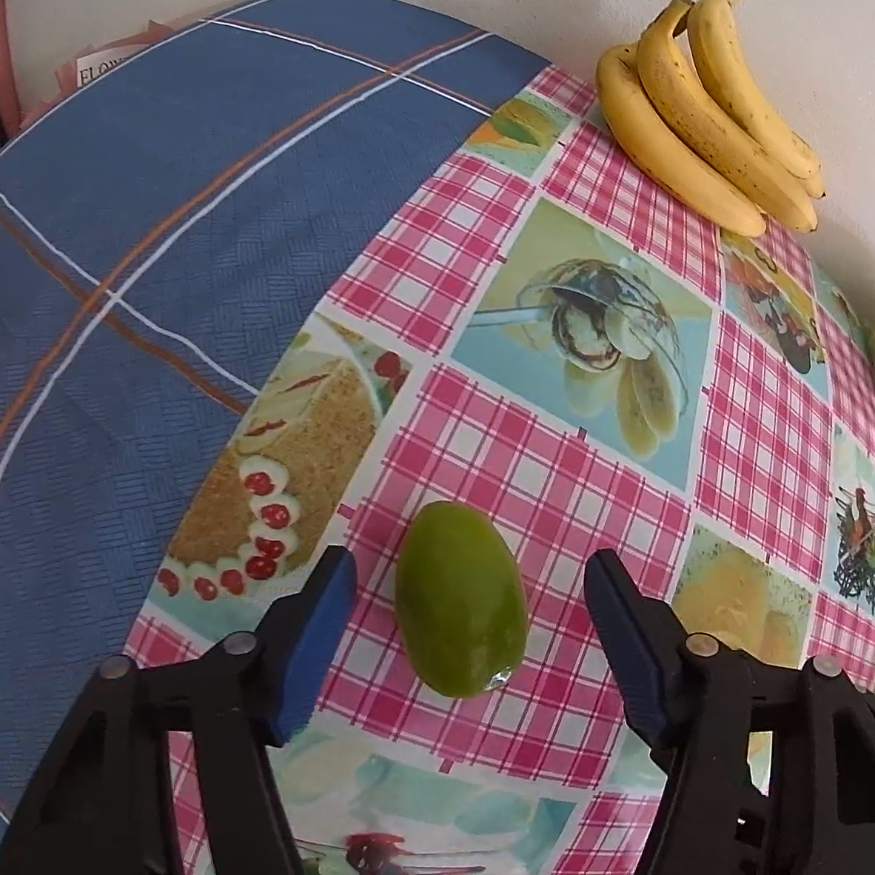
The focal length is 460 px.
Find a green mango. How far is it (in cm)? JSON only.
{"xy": [460, 592], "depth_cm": 11.3}
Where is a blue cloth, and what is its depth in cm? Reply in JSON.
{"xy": [139, 158], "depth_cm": 15.7}
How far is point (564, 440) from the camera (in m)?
0.17
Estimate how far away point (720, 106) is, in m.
0.22
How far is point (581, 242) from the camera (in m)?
0.21
